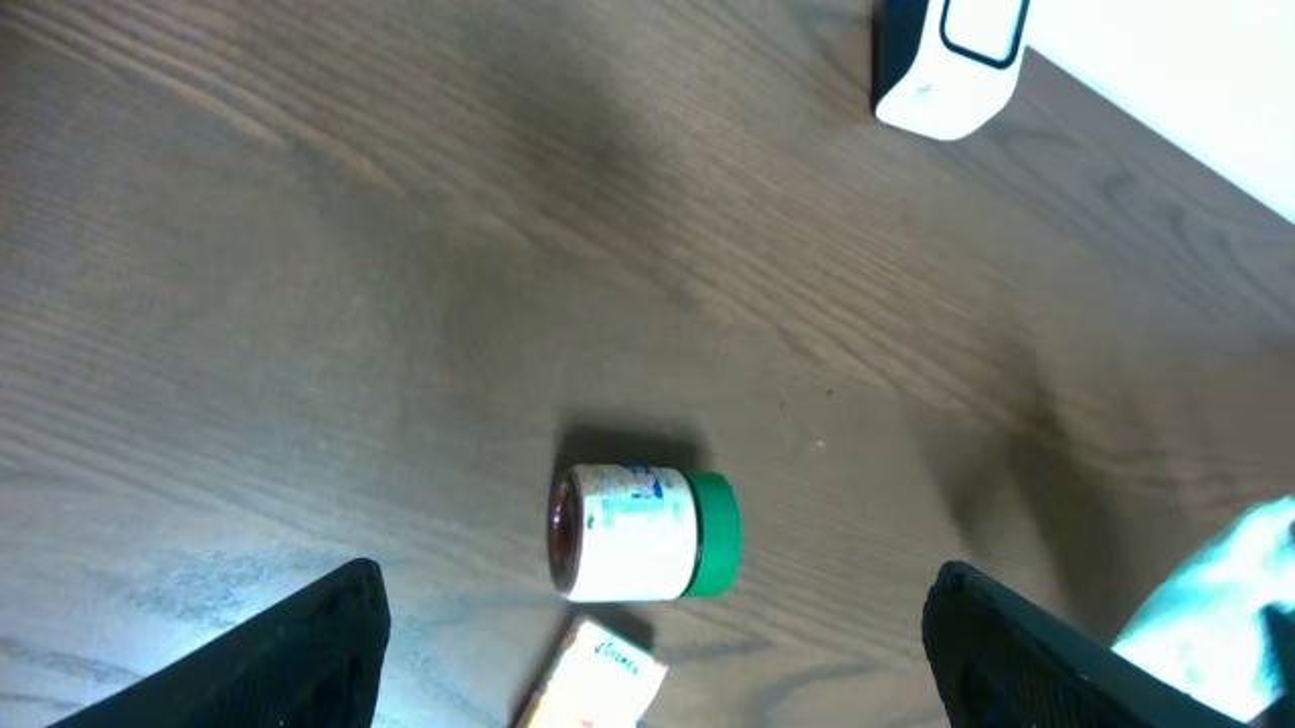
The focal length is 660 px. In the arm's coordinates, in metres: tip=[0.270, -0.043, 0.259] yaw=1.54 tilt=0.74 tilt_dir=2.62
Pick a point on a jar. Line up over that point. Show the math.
Jar: at (644, 522)
Where the gripper would land: (445, 514)
Offset right in the picture ≈ 0.083 m
Offset up in the picture ≈ 0.000 m
Picture right, in the arm's axes = (cos(yaw), sin(yaw)) = (cos(1.54), sin(1.54)) = (0.031, 1.000)
Picture up, in the arm's axes = (-sin(yaw), cos(yaw)) = (-1.000, 0.031)
Move = offset right × picture right + offset up × picture up = 0.083 × (0.031, 1.000) + 0.000 × (-1.000, 0.031) = (0.003, 0.083) m
Target = tip + move = (0.270, -0.043) + (0.003, 0.083) = (0.273, 0.040) m
Distance to move = √(0.003² + 0.083²) = 0.083 m
Lined up to begin with (within 0.02 m)? 0.083 ≥ 0.02, so no
